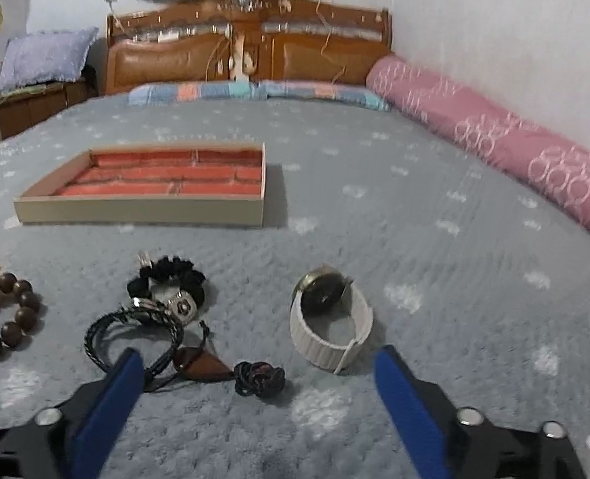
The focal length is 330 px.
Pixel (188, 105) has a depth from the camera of 123 cm.
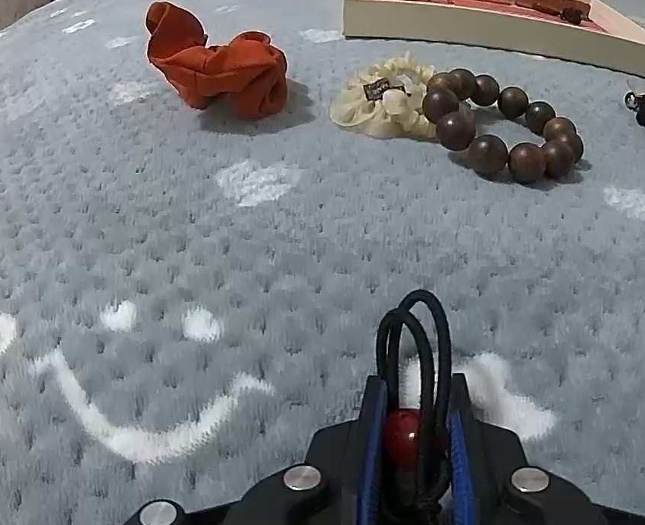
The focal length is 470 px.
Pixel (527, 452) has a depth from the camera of 11 cm.
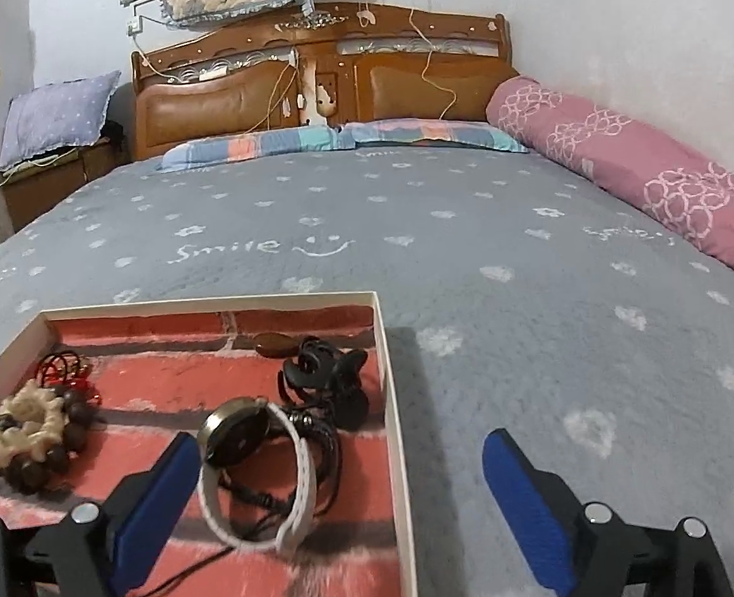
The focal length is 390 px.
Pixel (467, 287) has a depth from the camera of 38 cm.
